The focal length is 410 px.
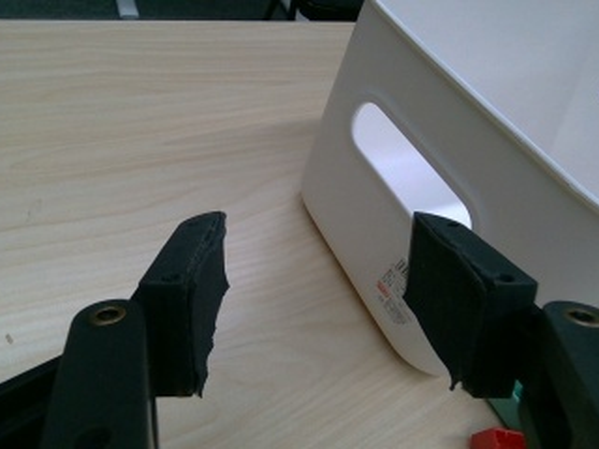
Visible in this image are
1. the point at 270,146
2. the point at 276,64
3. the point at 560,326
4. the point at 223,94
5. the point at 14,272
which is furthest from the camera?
the point at 276,64

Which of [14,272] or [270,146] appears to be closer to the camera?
[14,272]

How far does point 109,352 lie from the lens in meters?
0.060

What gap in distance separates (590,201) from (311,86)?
1.018 ft

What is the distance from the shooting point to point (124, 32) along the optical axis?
0.371m

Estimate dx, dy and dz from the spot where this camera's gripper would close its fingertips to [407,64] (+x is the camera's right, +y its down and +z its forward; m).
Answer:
(0.040, -0.075, 0.059)

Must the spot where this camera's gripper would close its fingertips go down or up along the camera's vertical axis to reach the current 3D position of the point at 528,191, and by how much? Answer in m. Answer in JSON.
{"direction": "up", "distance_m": 0.019}

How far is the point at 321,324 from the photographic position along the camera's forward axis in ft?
0.794

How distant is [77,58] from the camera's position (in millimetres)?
332

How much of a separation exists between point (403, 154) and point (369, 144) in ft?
0.141

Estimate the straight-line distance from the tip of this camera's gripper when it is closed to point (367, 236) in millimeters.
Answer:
117

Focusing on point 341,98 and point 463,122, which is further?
point 341,98

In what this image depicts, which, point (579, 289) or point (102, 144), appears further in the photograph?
point (102, 144)

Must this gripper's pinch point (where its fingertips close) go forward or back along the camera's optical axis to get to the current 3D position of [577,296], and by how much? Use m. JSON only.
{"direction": "forward", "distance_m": 0.029}

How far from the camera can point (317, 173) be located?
258 millimetres

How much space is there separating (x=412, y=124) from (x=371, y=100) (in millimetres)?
30

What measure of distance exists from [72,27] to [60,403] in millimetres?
406

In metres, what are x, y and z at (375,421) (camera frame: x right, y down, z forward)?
(0.040, 0.104, 0.216)

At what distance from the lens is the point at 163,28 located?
0.393 metres

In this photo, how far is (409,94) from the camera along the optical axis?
0.176 m

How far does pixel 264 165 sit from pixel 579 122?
265 millimetres

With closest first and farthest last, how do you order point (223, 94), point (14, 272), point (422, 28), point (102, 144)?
point (14, 272)
point (422, 28)
point (102, 144)
point (223, 94)

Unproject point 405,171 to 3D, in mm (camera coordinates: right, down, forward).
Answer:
(88, -44, 342)

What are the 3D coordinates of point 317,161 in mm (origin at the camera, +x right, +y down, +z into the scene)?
(11, -39, 255)

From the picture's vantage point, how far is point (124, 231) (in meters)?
0.244

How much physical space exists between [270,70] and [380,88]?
23.5cm

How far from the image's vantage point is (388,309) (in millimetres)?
224
